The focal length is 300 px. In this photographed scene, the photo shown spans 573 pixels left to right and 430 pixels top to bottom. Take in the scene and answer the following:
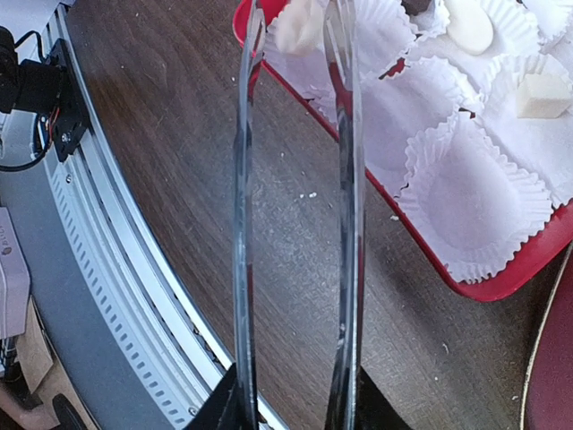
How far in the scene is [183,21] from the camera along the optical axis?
21.8 cm

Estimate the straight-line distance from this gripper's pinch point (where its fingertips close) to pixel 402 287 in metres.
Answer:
0.10

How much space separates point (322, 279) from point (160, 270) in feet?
0.45

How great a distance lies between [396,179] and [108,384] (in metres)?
0.37

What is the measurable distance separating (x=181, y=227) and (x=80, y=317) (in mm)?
214

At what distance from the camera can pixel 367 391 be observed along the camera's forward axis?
0.07 meters

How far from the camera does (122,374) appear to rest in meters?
0.26

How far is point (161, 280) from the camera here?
0.769ft

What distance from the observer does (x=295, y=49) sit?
162 mm

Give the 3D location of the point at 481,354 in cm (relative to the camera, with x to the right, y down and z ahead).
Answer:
(11.6, 8.6, 14.6)

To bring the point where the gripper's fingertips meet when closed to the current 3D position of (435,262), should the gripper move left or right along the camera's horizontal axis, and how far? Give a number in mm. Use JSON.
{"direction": "right", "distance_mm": 56}

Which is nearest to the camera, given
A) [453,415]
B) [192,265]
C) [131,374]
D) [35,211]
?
[453,415]

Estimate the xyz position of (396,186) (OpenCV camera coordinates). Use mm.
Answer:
(52, -13, 143)

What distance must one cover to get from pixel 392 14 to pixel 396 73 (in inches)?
1.44

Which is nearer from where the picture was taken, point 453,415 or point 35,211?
point 453,415

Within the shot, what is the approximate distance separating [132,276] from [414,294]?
0.23m

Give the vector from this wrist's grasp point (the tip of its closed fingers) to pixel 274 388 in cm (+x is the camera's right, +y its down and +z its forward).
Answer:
(-1.4, 7.5, 10.7)

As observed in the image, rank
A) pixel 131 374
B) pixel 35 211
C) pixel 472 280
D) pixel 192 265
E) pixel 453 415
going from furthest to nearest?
pixel 35 211 → pixel 131 374 → pixel 192 265 → pixel 453 415 → pixel 472 280

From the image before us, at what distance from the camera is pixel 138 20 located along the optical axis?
0.791ft

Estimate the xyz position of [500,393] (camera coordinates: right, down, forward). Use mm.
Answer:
(136, 117, 139)

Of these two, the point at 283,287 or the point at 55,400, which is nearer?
the point at 283,287

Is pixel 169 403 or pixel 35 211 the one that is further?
pixel 35 211

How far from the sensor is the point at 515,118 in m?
0.13

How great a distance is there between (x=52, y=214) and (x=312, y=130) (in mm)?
343

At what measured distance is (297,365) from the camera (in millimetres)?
191

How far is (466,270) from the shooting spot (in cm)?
13.5

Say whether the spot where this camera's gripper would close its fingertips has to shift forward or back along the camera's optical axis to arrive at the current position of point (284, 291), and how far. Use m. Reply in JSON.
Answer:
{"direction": "forward", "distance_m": 0.100}
